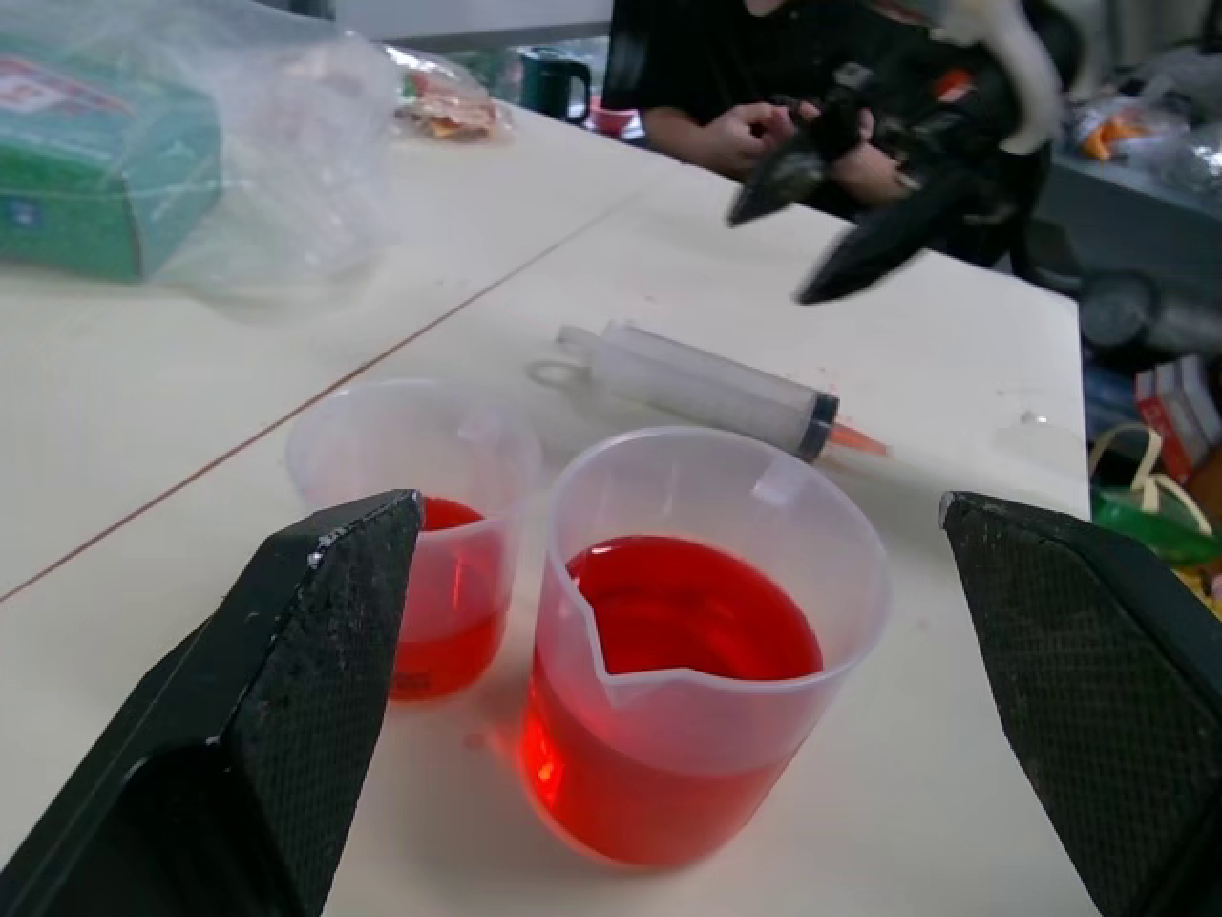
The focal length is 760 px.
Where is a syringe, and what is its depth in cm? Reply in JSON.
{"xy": [711, 390], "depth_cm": 40.3}
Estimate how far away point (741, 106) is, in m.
0.997
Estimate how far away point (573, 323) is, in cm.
46.5
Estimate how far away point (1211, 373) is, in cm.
129.0
